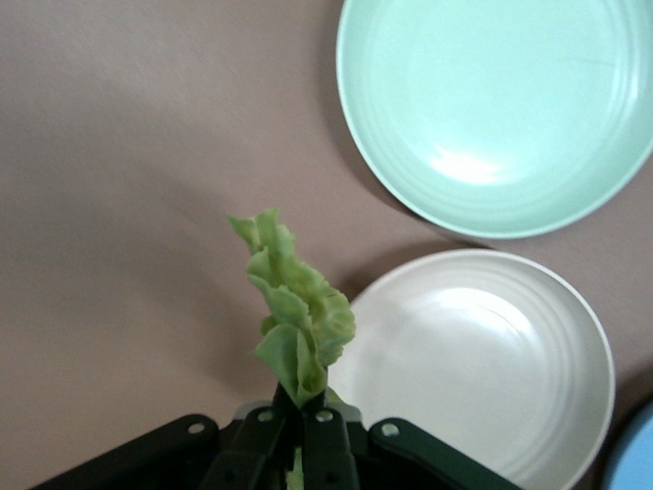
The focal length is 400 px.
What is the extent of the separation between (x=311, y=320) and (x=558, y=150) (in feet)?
0.659

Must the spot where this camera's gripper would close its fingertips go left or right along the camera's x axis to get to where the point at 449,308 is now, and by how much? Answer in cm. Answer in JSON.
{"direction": "right", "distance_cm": 8.9}

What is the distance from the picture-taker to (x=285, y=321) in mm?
145

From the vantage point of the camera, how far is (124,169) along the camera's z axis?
24.5 centimetres

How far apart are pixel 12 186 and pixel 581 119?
0.357m

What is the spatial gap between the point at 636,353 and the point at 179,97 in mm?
352

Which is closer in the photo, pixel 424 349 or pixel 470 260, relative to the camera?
pixel 470 260

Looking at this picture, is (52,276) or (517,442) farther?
(517,442)

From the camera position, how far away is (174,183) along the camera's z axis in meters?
0.248

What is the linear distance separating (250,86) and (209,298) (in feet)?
0.450

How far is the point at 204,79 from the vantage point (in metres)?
0.239

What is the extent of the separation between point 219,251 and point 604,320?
0.875ft

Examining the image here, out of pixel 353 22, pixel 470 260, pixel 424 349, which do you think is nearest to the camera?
pixel 353 22

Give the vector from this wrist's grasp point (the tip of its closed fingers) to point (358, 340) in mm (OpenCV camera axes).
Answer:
(29, -3, 92)

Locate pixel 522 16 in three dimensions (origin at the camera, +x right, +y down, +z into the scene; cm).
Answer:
(11.7, -14.0, 23.7)

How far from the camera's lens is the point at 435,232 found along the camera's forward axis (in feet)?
0.855

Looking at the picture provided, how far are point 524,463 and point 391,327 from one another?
0.138 metres

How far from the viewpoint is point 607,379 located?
0.827ft

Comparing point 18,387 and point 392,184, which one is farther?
point 18,387

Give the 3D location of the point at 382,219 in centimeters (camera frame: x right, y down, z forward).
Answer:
(3.4, -1.9, 25.8)

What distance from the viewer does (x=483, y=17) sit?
0.236 metres

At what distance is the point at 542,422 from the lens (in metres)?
0.271

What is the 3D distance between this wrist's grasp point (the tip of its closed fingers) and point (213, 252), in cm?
12.7

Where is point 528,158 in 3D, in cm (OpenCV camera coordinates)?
(12.5, -5.7, 24.8)

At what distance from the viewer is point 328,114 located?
24.6cm

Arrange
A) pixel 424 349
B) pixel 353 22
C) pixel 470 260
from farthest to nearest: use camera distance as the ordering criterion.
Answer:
pixel 424 349
pixel 470 260
pixel 353 22

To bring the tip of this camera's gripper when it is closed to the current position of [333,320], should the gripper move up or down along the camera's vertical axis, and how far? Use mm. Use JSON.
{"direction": "up", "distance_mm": 35}
